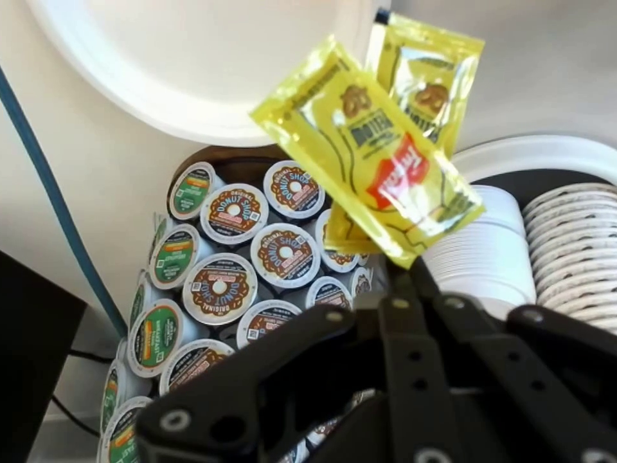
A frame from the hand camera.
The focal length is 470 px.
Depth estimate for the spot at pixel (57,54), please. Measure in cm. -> 35.5 cm.
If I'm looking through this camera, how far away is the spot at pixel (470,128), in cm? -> 37.8 cm.
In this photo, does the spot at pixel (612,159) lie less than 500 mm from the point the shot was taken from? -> Yes.
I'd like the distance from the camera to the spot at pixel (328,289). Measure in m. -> 0.337 m.
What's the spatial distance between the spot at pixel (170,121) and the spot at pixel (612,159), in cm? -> 34.8 cm.
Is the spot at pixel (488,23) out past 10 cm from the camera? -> Yes.
